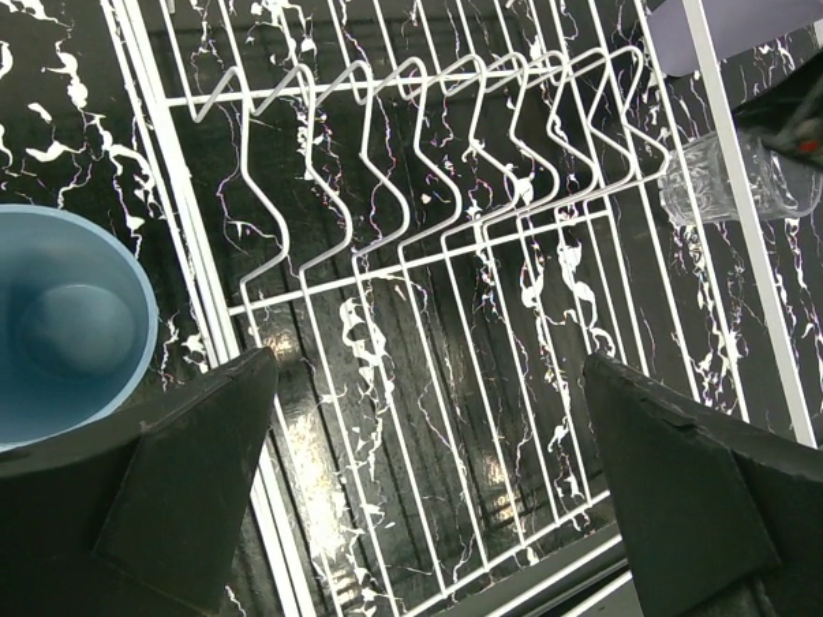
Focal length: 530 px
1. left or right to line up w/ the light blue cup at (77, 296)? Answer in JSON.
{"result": "left"}
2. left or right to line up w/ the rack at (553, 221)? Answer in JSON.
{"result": "right"}
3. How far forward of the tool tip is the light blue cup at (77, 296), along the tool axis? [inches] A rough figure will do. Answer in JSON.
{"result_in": 3}
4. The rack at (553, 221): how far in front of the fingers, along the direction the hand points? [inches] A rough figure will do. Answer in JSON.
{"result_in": 8}
